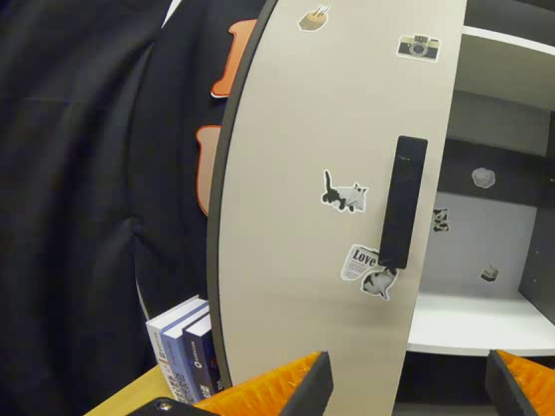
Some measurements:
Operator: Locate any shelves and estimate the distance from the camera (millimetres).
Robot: column 534, row 69, 290 millimetres
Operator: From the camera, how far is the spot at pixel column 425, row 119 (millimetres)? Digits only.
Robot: 305
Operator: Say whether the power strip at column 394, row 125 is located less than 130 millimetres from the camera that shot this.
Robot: Power strip not visible.
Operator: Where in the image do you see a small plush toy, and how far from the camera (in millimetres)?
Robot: Not in the image.
